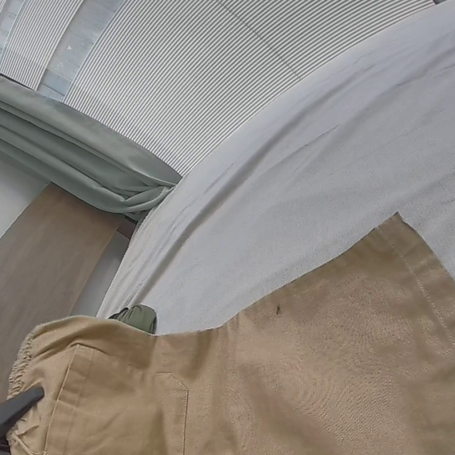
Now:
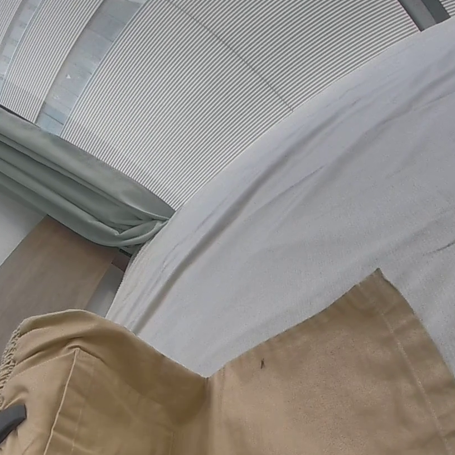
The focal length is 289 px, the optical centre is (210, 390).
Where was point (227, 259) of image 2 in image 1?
[239, 216]
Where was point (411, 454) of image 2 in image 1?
[434, 388]
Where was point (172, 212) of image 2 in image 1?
[179, 177]
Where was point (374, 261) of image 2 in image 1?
[392, 208]
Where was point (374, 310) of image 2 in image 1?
[393, 253]
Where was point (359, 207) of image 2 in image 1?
[375, 161]
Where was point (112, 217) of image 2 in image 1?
[117, 183]
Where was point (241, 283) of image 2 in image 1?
[254, 237]
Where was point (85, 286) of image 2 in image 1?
[90, 254]
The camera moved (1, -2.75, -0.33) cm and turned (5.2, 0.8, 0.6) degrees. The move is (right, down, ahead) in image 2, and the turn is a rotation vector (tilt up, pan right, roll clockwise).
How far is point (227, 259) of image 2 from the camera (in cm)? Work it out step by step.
In image 1: (239, 216)
Lens distortion: too large to triangulate
Depth by eye ≈ 46.1 cm
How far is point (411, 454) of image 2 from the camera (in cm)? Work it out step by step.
In image 1: (434, 388)
Lens distortion: too large to triangulate
Depth by eye ≈ 14.7 cm
